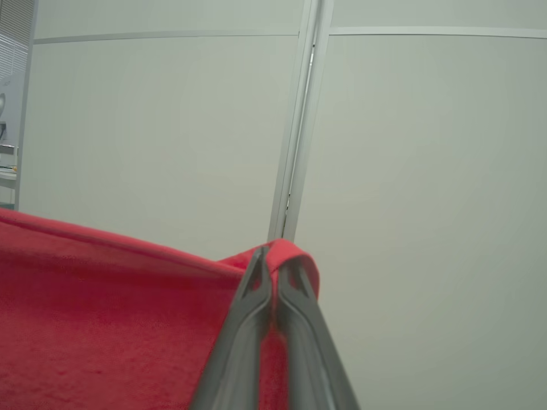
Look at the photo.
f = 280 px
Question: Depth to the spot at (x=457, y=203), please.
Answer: 624 mm

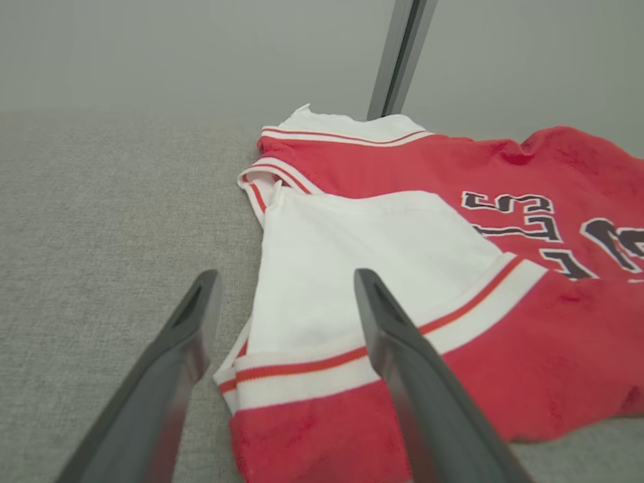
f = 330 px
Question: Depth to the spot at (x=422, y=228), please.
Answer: 185 mm

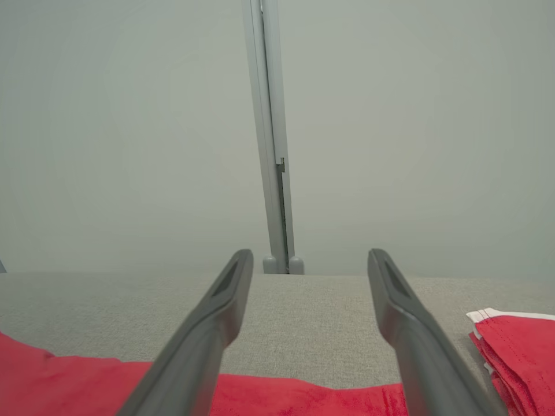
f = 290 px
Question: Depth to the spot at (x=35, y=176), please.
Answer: 864 mm

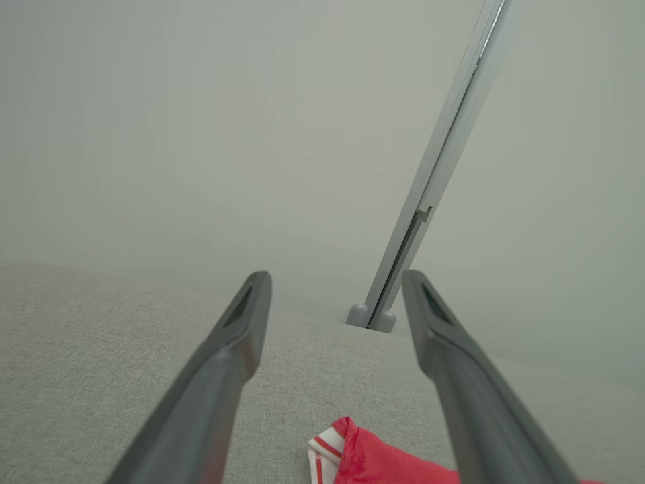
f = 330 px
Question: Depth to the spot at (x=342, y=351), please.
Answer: 370 mm

